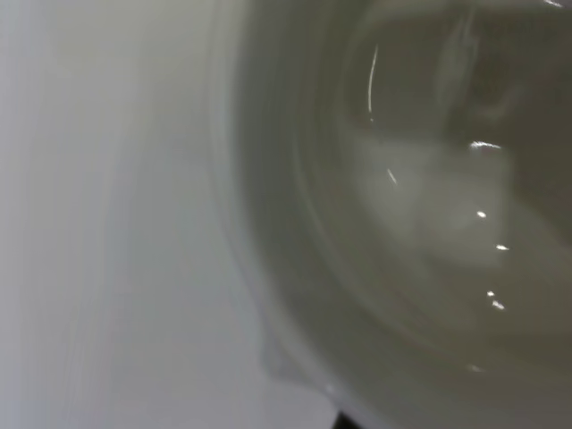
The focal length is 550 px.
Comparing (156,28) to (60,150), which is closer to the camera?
(156,28)

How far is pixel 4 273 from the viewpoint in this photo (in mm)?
203

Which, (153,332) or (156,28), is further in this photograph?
(153,332)

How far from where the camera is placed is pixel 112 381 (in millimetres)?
199

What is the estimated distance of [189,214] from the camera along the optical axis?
17.5 cm

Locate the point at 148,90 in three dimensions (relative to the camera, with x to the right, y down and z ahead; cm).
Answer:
(-4.3, -4.0, 16.7)

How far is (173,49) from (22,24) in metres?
0.054

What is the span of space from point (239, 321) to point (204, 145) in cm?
5.8

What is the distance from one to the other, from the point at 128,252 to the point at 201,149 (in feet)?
0.145

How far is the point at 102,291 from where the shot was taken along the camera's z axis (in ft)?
0.625

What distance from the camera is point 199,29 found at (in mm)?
160

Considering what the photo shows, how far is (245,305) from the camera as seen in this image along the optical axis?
17.7cm

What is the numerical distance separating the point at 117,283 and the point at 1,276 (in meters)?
0.050

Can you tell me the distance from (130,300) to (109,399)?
1.68 inches

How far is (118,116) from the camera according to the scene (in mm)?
175

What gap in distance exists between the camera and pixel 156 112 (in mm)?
167

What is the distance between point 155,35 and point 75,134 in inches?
1.72

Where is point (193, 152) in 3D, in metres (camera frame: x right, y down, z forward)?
(-0.031, -0.021, 0.170)

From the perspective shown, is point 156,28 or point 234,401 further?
point 234,401

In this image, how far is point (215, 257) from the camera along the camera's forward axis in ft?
0.575

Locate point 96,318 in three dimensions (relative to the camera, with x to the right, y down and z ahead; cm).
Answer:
(-6.9, 3.4, 19.4)
